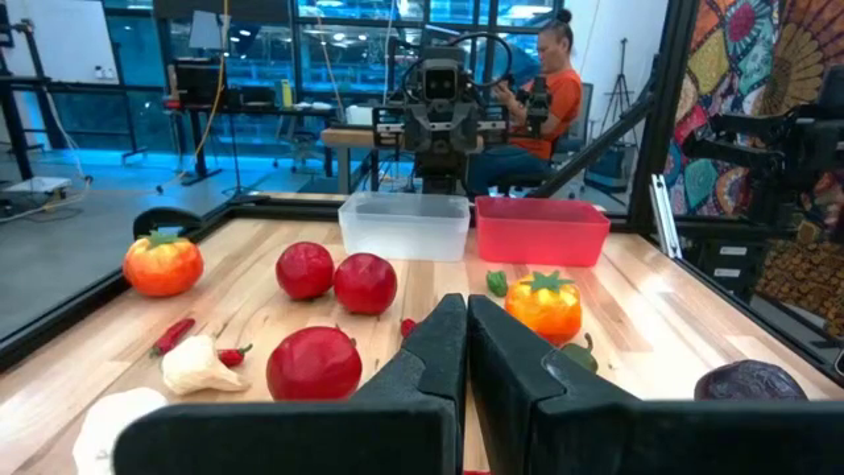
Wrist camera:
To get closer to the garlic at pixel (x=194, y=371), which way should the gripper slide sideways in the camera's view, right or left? left
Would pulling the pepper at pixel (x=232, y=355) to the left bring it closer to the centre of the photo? no
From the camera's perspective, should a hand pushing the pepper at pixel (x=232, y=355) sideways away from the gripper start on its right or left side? right
